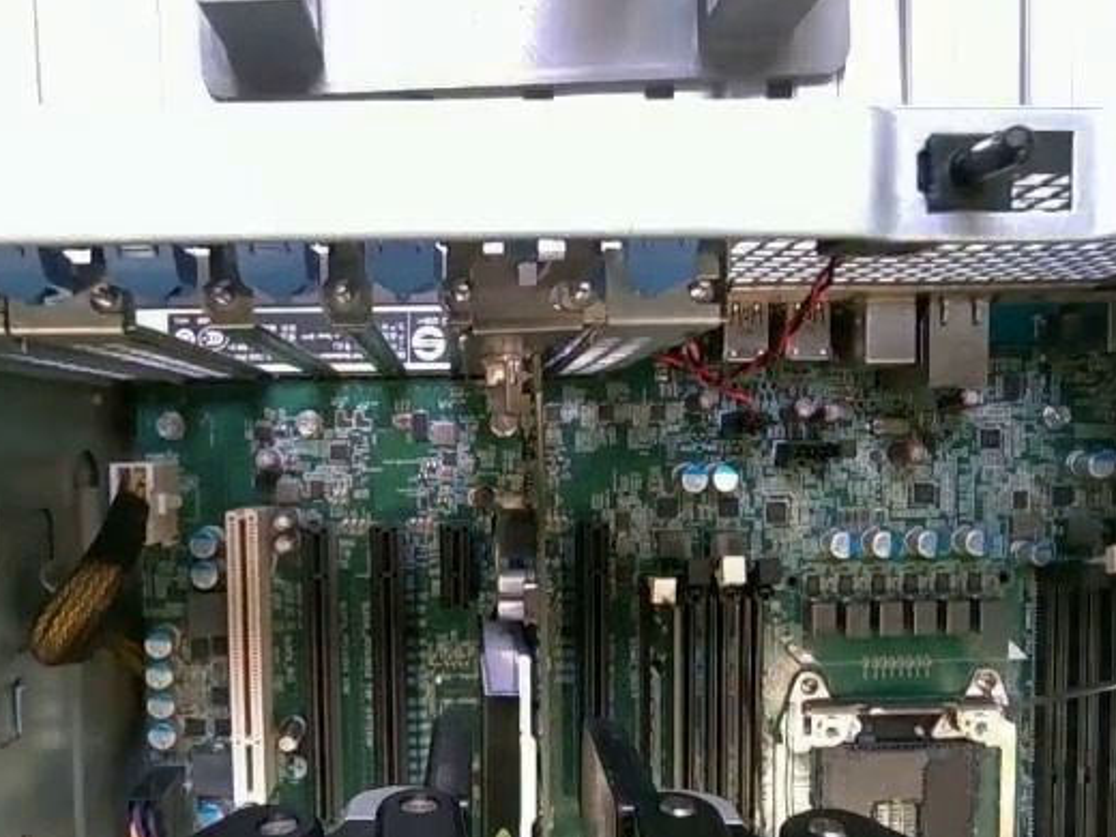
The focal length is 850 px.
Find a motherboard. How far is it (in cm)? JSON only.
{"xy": [790, 571], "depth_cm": 25.7}
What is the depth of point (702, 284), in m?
0.14
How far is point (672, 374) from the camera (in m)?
0.25
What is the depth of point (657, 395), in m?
0.26
